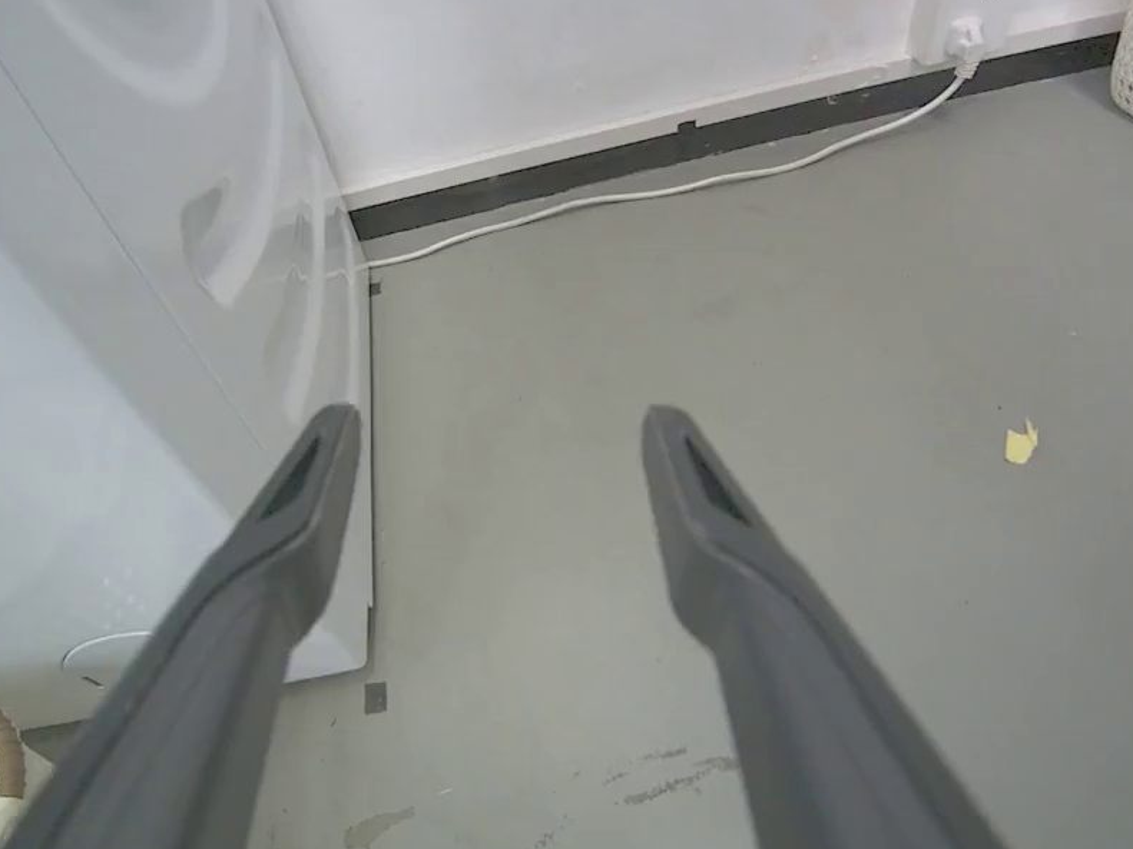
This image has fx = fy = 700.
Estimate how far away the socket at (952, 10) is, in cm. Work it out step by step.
Actual size ~ 10.8 cm
Edges: (914, 10), (1017, 10)
Size in pixels = 1017 - 914 = 103 px
Depth = focal length * actual size / size in pixels = 700 * 10.8 / 103 = 73.4 cm
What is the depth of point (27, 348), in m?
0.237
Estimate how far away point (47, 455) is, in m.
0.277
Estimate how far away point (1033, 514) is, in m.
0.481
